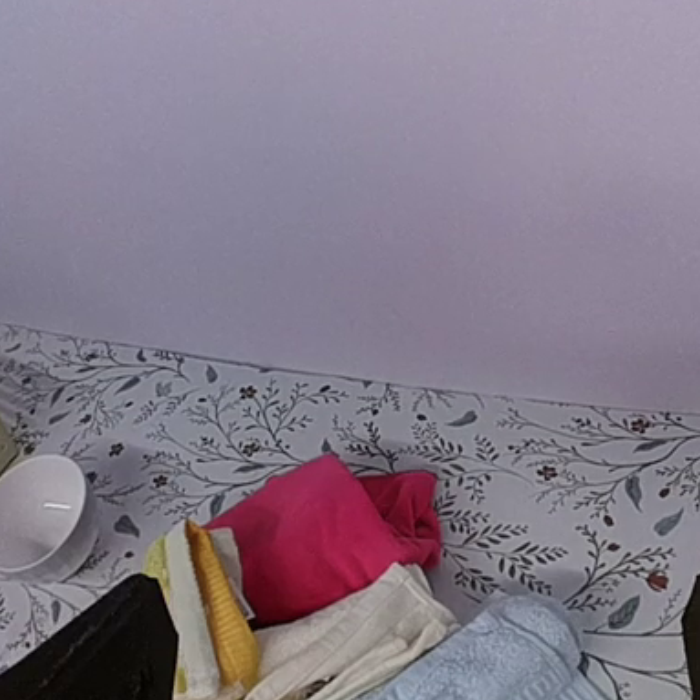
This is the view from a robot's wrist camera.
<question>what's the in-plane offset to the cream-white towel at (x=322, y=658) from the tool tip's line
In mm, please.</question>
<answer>Adjust 58 millimetres to the left and 236 millimetres down.</answer>
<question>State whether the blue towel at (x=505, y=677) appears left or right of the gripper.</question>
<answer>Right, that's it.</answer>
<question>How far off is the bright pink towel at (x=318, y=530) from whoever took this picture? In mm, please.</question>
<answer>That's 392 millimetres.</answer>
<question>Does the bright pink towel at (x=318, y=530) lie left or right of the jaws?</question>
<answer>Left, no doubt.</answer>
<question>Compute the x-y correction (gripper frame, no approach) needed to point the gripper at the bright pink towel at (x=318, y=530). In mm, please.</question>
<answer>The in-plane displacement from the gripper axis to the bright pink towel at (x=318, y=530) amounts to 69 millimetres to the left and 222 millimetres down.</answer>
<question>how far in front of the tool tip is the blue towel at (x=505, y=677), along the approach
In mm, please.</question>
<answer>Around 115 millimetres forward.</answer>
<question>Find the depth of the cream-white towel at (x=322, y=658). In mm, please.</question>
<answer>Somewhere near 314 millimetres.</answer>
